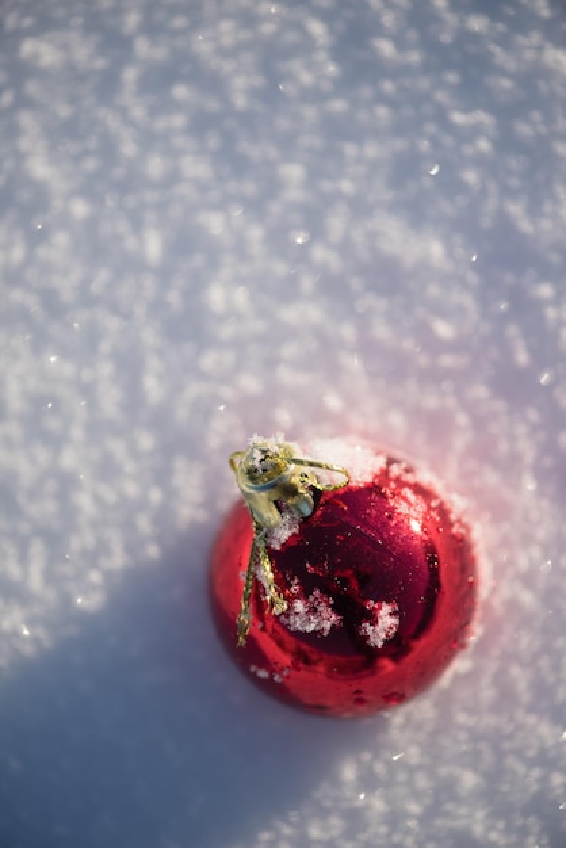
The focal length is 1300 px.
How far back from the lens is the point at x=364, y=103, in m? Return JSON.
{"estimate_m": 0.322}
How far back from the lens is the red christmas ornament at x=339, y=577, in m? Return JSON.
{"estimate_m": 0.276}
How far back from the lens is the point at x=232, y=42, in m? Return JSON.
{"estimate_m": 0.327}
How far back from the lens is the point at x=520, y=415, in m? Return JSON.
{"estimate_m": 0.310}
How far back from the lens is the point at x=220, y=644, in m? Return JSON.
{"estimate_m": 0.307}
